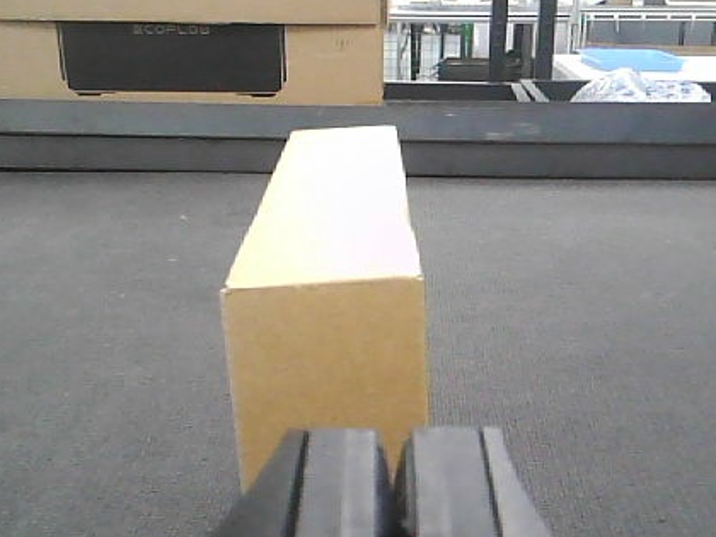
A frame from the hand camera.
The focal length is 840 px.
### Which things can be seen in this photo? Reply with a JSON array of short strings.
["plain cardboard box", "cardboard box with a black printed panel", "gripper fingers", "dark grey surface", "dark rail", "clear plastic wrapping", "light blue tray-like object"]

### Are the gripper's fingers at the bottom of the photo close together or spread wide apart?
Close together

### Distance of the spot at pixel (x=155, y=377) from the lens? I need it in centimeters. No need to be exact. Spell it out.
forty-nine centimetres

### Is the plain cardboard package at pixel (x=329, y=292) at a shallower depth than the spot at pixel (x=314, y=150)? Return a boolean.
true

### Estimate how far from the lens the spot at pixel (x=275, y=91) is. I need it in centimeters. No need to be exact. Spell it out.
ninety-three centimetres

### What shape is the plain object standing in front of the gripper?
A long rectangular block

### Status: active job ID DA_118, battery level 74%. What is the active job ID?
The active job ID is DA_118.

